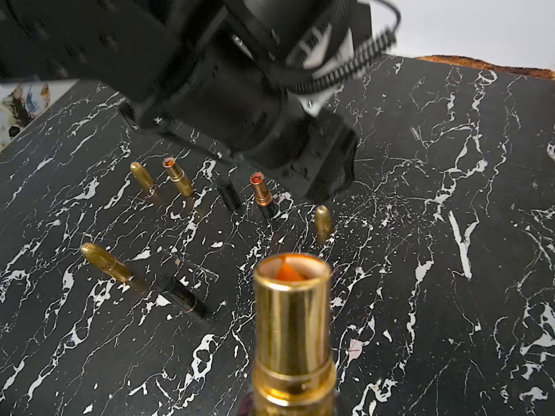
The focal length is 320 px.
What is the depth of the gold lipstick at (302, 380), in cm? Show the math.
True size ≈ 1.9 cm
Edge pixels: (252, 380), (336, 380)
Size in pixels = 336 - 252 = 84 px
Depth = focal length · true size / size in pixels = 320 · 1.9 / 84 = 7.2 cm
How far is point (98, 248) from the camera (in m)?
0.353
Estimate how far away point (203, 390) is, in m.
0.322
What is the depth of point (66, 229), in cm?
45.5
